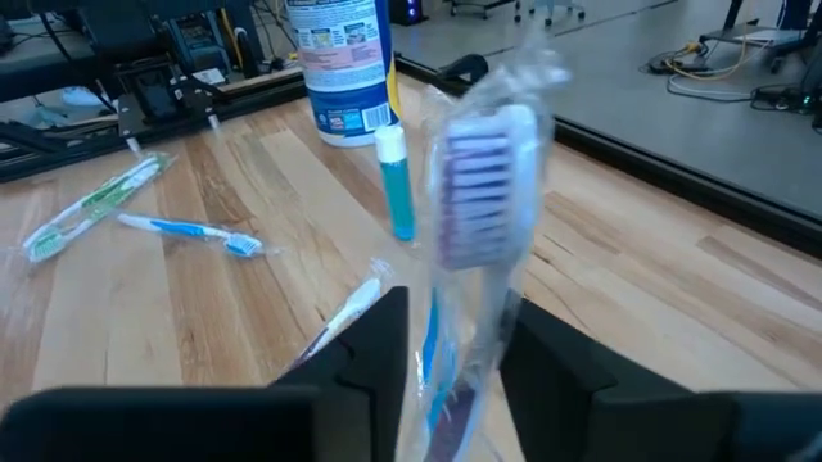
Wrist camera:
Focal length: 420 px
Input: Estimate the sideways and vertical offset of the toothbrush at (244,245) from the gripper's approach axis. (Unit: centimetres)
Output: Left by 15.5 cm, then down by 8.2 cm
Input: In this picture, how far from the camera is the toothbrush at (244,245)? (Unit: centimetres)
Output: 36.1 cm
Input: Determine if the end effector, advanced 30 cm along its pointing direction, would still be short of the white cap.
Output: No
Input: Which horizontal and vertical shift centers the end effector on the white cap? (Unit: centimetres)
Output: Left by 2.6 cm, then up by 1.5 cm
